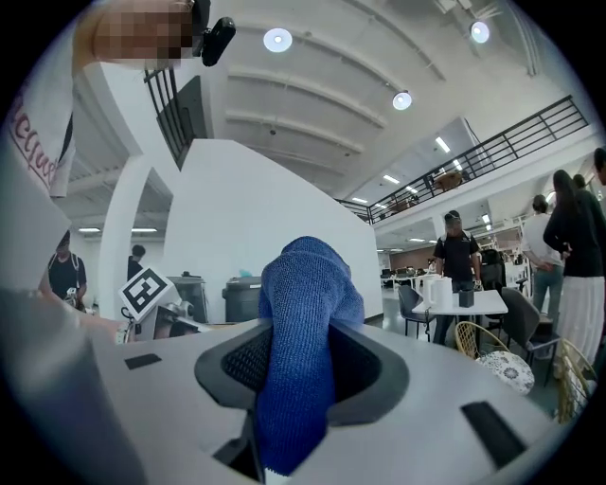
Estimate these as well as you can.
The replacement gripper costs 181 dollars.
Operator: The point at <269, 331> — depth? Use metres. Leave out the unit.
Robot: 0.08
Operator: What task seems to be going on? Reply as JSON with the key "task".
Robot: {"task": "gripping a blue knitted fabric item"}
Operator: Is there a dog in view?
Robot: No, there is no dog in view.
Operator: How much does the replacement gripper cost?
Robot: The replacement gripper costs 181 dollars.
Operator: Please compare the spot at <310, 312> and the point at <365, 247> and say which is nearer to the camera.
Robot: spot at <310, 312>
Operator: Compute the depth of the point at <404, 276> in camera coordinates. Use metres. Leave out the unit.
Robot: 6.50
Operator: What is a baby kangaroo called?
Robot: A joey.
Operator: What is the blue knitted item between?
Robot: The two dark gripper jaws.
